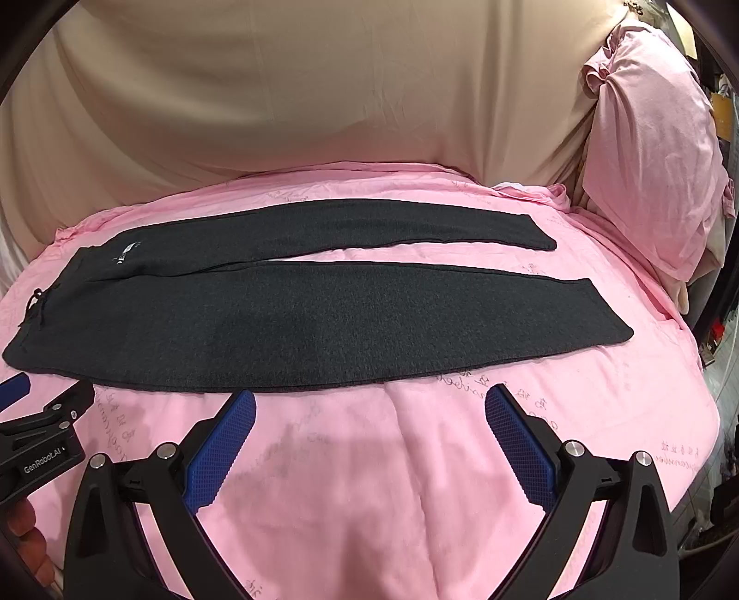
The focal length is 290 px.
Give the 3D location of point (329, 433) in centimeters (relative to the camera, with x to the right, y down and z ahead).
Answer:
(-2.4, 7.1, 15.1)

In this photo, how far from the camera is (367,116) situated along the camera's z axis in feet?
1.14

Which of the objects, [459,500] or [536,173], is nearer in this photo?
[459,500]

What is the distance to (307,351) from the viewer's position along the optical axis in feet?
0.61

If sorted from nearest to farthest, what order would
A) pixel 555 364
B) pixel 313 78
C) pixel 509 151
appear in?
pixel 555 364
pixel 313 78
pixel 509 151

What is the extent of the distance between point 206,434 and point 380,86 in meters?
0.43

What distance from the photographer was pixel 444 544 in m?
0.10

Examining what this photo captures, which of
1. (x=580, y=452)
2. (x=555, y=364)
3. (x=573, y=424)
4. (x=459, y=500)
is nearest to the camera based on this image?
(x=580, y=452)

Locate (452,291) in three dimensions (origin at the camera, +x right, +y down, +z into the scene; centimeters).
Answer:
(6.7, -1.4, 22.8)

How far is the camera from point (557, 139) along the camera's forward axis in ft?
1.17

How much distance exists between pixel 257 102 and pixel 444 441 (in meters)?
0.46

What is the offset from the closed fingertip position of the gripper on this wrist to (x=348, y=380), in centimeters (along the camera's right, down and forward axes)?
(-1.5, 0.8, 4.4)

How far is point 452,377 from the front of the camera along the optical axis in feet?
0.59

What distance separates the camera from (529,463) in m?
0.07

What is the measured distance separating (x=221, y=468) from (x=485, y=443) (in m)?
0.14

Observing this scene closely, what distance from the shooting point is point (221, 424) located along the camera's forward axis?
82mm

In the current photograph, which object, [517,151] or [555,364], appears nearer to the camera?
[555,364]

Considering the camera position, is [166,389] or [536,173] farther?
[536,173]

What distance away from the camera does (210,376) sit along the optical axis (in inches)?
6.55

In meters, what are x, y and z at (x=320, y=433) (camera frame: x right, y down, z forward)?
(-0.029, 0.072, 0.151)

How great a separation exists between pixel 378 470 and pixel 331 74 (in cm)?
44.6

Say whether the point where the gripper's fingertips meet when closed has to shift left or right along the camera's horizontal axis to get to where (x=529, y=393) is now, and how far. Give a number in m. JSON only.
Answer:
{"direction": "right", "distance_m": 0.108}

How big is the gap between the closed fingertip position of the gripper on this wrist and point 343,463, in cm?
5.1

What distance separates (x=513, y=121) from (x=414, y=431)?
449 millimetres

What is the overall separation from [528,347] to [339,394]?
14.1cm

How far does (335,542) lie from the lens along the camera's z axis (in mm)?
105

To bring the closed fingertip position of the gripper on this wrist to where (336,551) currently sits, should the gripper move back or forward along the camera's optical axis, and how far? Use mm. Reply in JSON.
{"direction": "back", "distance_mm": 28}
